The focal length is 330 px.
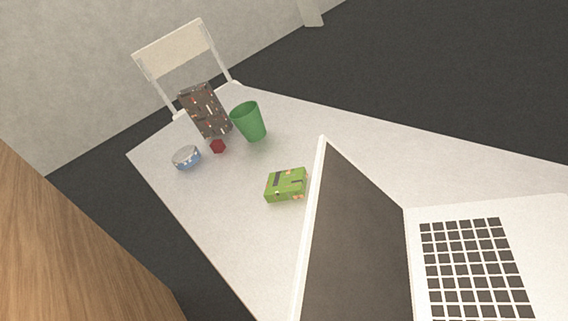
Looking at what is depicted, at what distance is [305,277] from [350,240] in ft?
0.338

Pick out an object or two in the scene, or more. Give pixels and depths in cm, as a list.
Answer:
- box (205,110): 100.9 cm
- can (186,157): 96.2 cm
- cup (249,122): 89.8 cm

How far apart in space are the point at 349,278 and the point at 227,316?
1.119m

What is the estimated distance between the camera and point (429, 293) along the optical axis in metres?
0.446

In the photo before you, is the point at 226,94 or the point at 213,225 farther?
the point at 226,94

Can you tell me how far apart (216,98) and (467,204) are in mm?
741

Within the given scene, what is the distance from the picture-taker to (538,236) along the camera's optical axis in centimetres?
44.9

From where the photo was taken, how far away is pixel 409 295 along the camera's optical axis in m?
0.442

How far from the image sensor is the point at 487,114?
1.626 metres

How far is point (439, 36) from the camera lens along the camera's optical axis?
2407 millimetres

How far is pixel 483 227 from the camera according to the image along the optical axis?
0.487m

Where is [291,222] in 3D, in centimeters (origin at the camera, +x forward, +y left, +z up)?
(66.0, -1.4, -12.3)

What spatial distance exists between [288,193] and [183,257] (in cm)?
120.0

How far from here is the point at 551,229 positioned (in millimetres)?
449

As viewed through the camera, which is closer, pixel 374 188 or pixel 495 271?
pixel 495 271

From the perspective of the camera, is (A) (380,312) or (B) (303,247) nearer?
(B) (303,247)

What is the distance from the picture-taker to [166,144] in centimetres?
117.5

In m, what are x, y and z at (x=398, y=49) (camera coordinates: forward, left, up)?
(2.506, -0.863, 0.843)
